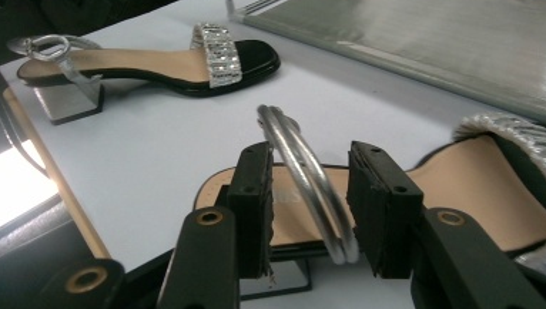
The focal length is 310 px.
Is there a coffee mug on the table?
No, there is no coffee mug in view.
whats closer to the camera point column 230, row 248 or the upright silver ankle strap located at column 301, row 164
point column 230, row 248
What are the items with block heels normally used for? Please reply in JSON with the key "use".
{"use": "wearing on the feet"}
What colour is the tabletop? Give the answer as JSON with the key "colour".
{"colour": "white"}
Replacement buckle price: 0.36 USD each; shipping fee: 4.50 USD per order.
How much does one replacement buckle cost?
One replacement buckle costs 0.36 USD.
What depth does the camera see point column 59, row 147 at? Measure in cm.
~29.2 cm
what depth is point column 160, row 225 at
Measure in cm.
~21.4 cm
